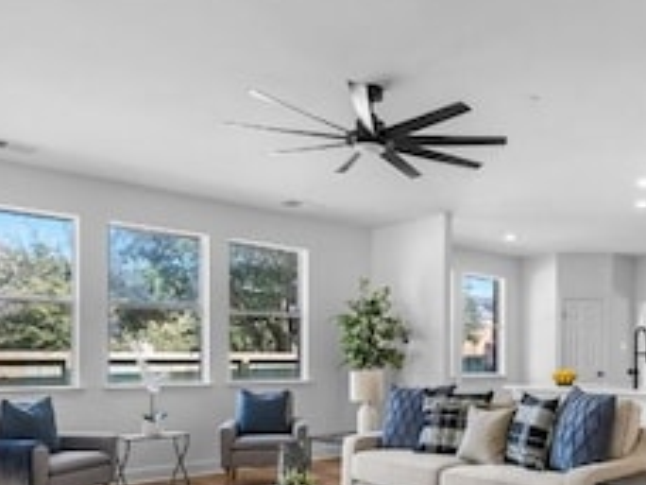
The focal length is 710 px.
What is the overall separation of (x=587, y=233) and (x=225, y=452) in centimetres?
499

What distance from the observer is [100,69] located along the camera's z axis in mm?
4215

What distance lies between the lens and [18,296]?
6.22 metres

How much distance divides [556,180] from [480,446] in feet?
9.51

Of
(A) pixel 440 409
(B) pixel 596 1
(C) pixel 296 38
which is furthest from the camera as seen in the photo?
(A) pixel 440 409

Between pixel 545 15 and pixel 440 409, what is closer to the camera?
pixel 545 15

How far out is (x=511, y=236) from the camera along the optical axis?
8.75 metres

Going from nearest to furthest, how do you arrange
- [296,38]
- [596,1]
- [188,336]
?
[596,1] → [296,38] → [188,336]

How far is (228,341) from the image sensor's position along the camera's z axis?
23.3 feet

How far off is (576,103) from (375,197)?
9.35 feet

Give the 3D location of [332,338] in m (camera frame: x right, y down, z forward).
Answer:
(0.17, 1.07, 7.82)

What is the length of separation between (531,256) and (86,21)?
306 inches

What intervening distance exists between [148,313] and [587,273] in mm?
6165

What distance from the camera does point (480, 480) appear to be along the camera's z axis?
3452mm

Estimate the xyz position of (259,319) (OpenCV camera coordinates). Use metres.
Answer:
(-0.56, 0.81, 7.43)

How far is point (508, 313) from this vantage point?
10149mm

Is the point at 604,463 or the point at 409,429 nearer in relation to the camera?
the point at 604,463

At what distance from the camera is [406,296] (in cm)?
768

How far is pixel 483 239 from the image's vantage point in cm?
903

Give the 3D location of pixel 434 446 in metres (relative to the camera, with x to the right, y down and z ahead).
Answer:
(0.70, 1.26, 4.20)

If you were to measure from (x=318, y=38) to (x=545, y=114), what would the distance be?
158 centimetres

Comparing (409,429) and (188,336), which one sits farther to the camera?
(188,336)

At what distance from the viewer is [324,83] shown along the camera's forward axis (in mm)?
4068
